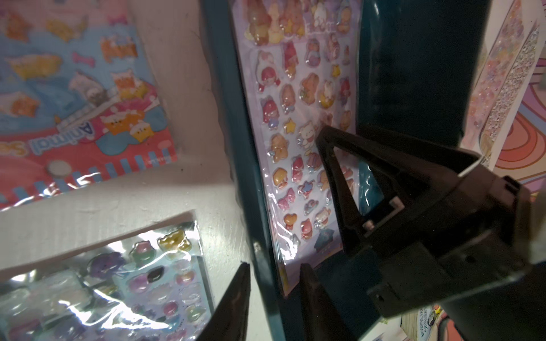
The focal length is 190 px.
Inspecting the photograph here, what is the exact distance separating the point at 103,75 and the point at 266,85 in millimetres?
79

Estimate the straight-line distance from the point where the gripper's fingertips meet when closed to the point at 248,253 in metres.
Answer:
0.063

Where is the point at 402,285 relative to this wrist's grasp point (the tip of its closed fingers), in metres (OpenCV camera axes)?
(0.066, 0.006, 0.002)

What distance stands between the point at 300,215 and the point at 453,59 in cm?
14.7

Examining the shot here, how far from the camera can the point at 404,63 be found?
0.148m

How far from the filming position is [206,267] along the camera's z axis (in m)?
0.137

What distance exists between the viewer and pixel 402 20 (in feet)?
0.463

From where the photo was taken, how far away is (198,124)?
0.358 feet

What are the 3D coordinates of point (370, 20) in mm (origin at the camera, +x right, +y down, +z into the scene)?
(74, -105, 145)

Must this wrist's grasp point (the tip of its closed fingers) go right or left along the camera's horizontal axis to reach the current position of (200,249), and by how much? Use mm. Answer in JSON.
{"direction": "left", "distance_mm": 50}

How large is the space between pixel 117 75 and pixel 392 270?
162 millimetres

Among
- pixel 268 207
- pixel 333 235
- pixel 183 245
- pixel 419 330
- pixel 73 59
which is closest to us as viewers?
pixel 73 59

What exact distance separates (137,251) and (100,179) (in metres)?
0.044

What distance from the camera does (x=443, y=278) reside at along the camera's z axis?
8.4 centimetres

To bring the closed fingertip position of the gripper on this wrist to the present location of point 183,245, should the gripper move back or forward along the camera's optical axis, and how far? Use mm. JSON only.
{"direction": "forward", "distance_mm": 28}

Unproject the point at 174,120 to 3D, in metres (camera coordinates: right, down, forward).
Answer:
(-0.053, -0.024, 0.103)

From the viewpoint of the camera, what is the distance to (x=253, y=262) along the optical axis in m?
0.144

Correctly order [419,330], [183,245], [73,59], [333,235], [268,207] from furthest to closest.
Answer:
[419,330]
[333,235]
[268,207]
[183,245]
[73,59]

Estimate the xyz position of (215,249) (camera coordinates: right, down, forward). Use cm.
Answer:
(-4.1, 5.5, 13.7)

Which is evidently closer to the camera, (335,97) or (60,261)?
(60,261)

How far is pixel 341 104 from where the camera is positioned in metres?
0.153

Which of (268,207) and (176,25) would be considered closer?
(176,25)

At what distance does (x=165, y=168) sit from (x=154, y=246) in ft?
0.150

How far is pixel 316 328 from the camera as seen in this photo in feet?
0.207

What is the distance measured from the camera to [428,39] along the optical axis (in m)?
0.132

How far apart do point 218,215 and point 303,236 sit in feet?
0.259

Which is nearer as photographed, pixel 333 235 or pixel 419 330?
pixel 333 235
